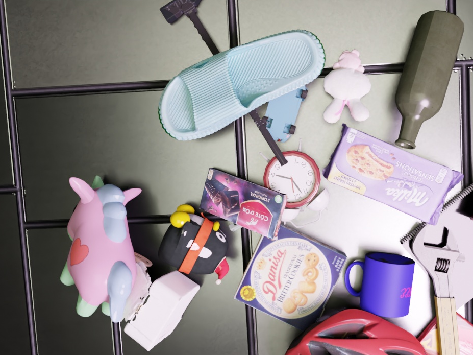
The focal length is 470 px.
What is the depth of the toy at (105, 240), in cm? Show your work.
Edges: (98, 176), (85, 317)
Real size ≈ 22.0 cm
Apparent size = √((98 − 85)² + (317 − 176)²) = 142 px
Distance from the camera = focal length × real size / apparent size = 470 × 22.0 / 142 = 72.8 cm
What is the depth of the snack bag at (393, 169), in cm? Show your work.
Edges: (334, 151), (445, 198)
Real size ≈ 19.3 cm
Apparent size = √((445 − 334)² + (198 − 151)²) = 121 px
Distance from the camera = focal length × real size / apparent size = 470 × 19.3 / 121 = 75.0 cm
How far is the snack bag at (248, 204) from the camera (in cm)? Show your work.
Edges: (203, 189), (281, 218)
Real size ≈ 13.4 cm
Apparent size = √((281 − 203)² + (218 − 189)²) = 83 px
Distance from the camera = focal length × real size / apparent size = 470 × 13.4 / 83 = 75.9 cm
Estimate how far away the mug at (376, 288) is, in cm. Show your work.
Edges: (344, 283), (412, 283)
Real size ≈ 11.0 cm
Apparent size = 412 − 344 = 68 px
Distance from the camera = focal length × real size / apparent size = 470 × 11.0 / 68 = 76.0 cm
